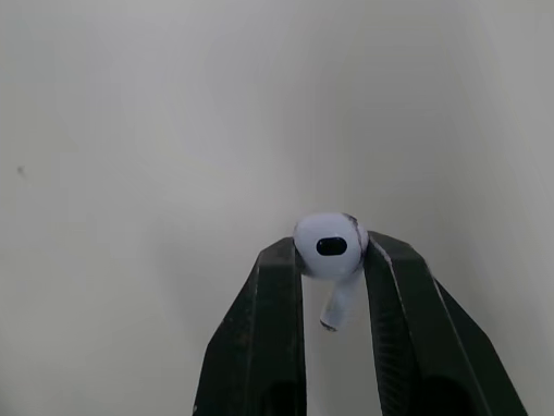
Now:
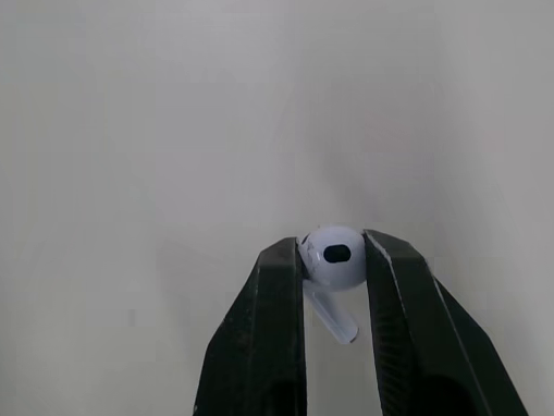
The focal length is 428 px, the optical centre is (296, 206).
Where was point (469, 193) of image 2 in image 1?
[397, 12]
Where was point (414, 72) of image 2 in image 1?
out of view
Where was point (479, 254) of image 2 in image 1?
[413, 84]
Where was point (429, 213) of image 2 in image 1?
[350, 38]
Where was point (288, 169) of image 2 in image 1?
out of view
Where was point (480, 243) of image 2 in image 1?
[414, 71]
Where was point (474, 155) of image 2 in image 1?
out of view
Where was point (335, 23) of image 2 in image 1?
out of view
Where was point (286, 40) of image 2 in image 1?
out of view
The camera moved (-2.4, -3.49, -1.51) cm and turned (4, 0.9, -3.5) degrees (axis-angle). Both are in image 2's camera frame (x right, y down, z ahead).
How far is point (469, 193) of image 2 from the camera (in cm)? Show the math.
Same point in image 1: (397, 12)
Lens distortion: small
Corrected for the turn = (397, 12) rotated by (-4, -0.9, 3.5) degrees = (398, 54)
Parallax in y = 54 - 193 = -139 px
Pixels from centre = 54 - 206 = -152 px
Depth = (focal length * move down - pixels from centre * move ahead) / parallax = (428 * (-3.49) - (-152) * (-1.51)) / (-139) = (-1493.72 - 229.52) / (-139) = -1723.24 / (-139) = 12.4 cm
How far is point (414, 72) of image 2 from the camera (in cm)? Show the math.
Same point in image 1: out of view, so can't triangulate
Estimated depth: about 11.9 cm
